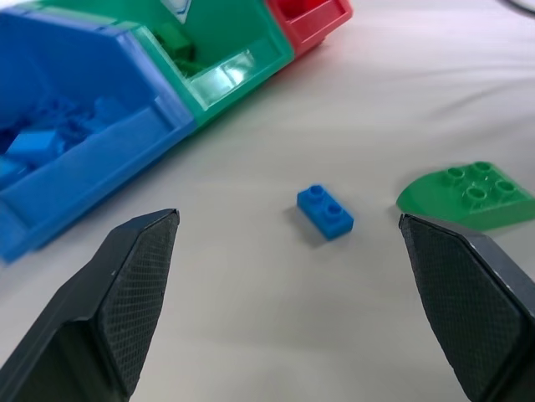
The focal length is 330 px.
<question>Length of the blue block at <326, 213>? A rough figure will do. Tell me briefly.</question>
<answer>Around 3cm, longest side.</answer>
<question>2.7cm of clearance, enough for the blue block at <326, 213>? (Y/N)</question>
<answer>Y</answer>
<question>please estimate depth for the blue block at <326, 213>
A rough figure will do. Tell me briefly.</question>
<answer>About 17cm.</answer>
